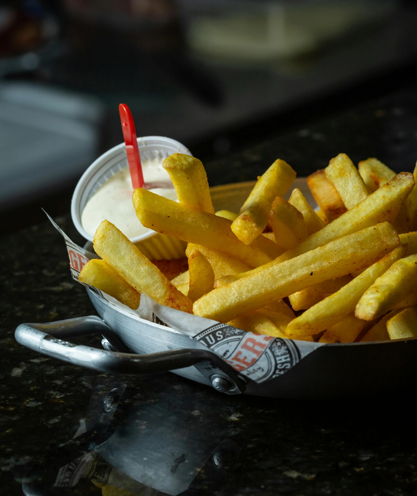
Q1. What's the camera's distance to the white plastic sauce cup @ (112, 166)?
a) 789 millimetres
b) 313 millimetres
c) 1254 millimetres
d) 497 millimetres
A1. d

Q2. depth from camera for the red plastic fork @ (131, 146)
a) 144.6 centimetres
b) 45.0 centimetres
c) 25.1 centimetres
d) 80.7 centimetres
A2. b

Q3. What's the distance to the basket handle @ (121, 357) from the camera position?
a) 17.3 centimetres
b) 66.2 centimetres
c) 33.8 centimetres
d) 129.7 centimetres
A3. c

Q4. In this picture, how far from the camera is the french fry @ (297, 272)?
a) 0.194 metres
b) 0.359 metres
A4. b

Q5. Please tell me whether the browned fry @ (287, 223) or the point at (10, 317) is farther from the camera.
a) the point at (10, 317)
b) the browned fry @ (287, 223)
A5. a

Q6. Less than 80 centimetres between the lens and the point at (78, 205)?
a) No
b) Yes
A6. b

